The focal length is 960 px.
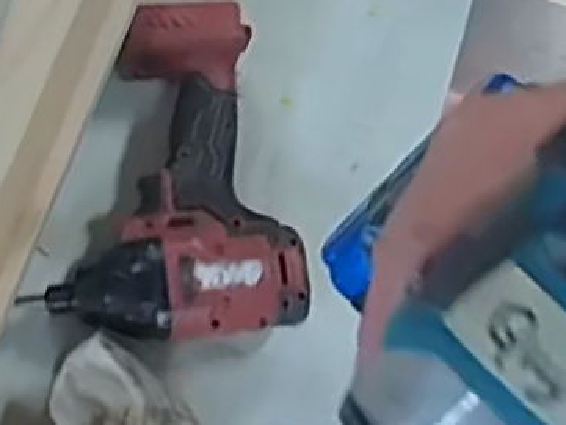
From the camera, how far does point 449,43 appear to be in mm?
667

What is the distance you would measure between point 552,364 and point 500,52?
4.325 ft

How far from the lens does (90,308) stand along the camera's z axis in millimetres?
550

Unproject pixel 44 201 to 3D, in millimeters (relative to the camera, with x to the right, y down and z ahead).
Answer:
(-132, -6, 521)

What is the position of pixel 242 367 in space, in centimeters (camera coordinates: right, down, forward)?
(-2.6, 9.4, 59.8)

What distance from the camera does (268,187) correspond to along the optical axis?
2.044ft

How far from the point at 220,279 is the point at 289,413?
10.3 centimetres

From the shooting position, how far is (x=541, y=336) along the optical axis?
222 millimetres

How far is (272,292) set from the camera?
551 millimetres

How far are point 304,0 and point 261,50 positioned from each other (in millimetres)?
49

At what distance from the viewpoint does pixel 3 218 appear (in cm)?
50.6

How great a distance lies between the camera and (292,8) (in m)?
0.648

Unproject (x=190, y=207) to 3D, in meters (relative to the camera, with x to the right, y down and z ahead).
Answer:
(-0.055, -0.003, 0.563)

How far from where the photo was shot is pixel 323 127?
2.112 feet

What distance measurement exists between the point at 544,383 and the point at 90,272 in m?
0.364

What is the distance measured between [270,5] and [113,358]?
261 mm

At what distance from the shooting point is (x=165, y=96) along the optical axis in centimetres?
62.1
